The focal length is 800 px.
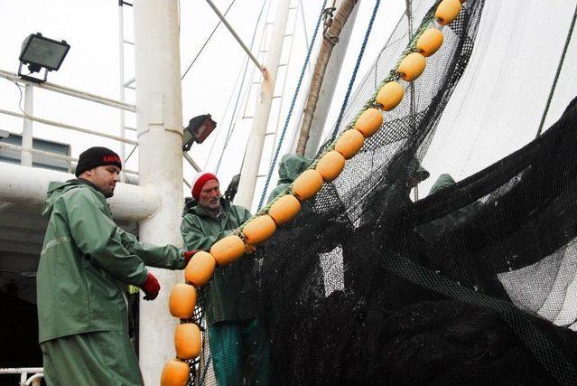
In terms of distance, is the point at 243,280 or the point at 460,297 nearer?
the point at 460,297

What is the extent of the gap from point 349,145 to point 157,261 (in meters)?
1.11

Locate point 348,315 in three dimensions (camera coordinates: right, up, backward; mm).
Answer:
(246, -504, -3293)

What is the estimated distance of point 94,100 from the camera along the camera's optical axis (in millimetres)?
6728

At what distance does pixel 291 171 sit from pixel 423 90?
137cm

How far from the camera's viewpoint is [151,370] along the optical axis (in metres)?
5.88

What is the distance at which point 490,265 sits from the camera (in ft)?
10.4

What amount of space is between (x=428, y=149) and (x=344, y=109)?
0.70m

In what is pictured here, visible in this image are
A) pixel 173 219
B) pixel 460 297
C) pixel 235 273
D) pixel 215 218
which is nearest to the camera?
pixel 460 297

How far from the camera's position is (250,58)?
29.2 feet

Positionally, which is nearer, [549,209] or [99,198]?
[549,209]

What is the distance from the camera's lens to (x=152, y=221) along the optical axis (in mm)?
6223

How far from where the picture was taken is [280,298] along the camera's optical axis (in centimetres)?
349

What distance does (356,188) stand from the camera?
355cm

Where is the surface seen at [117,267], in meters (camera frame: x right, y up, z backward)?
(-0.75, -0.33, -3.51)

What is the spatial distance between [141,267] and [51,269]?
1.29 feet

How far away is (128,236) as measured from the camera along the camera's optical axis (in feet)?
12.5

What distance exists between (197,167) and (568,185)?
5047 millimetres

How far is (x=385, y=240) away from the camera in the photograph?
3344 millimetres

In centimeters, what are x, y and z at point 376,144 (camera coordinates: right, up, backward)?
(40, 22, -358)

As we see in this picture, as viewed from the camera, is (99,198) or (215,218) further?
(215,218)

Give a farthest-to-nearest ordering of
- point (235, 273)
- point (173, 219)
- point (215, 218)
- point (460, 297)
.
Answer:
point (173, 219) > point (215, 218) > point (235, 273) > point (460, 297)

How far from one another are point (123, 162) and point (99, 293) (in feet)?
11.2
